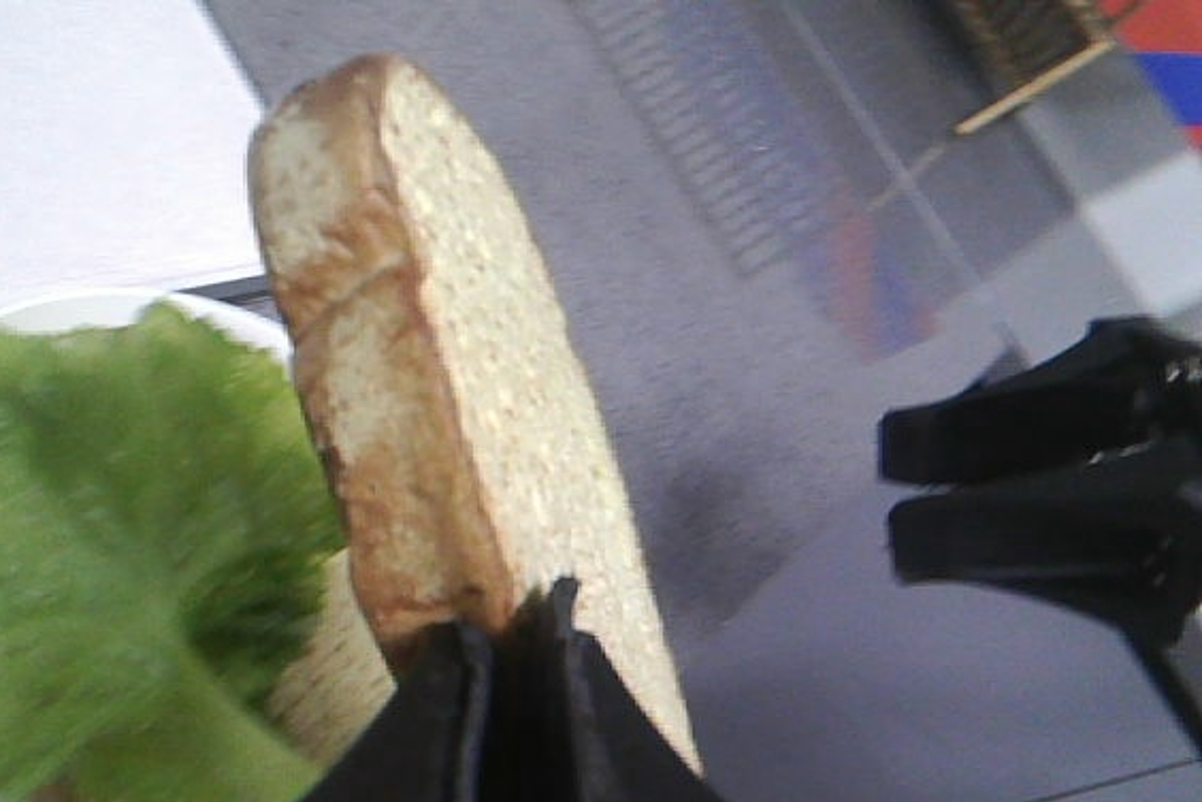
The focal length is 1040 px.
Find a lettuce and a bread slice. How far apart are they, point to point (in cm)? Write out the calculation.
Lettuce: at (82, 591), depth: about 23.4 cm
Bread slice: at (442, 382), depth: about 11.2 cm
Offset in the image plane: about 9.7 cm
Depth offset = 23.4 - 11.2 = 12.2 cm
Total distance = sqrt(offset in the image plane^2 + depth offset^2) = sqrt(9.7^2 + 12.2^2) = 15.6 cm
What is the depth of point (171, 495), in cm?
25.4
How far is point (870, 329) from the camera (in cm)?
71.7
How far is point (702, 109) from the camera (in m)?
0.70
